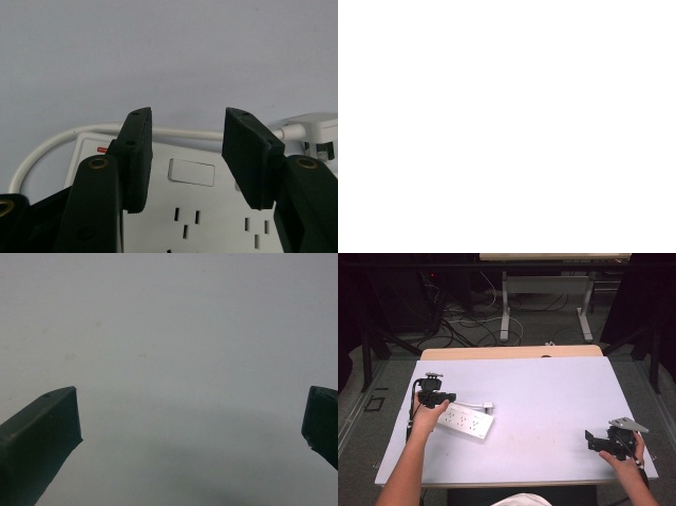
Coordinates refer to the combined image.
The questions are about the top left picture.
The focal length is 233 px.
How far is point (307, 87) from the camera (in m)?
0.213
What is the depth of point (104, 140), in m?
0.149
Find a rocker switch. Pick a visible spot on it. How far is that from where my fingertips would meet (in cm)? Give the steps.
Where the fingertips would meet: pixel (192, 129), depth ~ 11.2 cm
Rocker switch: pixel (192, 172), depth ~ 14.9 cm
Ahead = object depth - fingertip depth = 14.9 - 11.2 = 3.7 cm
Right of the fingertips ~ 0.3 cm
Down from the fingertips ~ 2.8 cm
Total distance = sqrt(ahead**2 + right**2 + down**2) = sqrt(3.7**2 + 0.3**2 + 2.8**2) = 4.6 cm
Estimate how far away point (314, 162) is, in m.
0.072
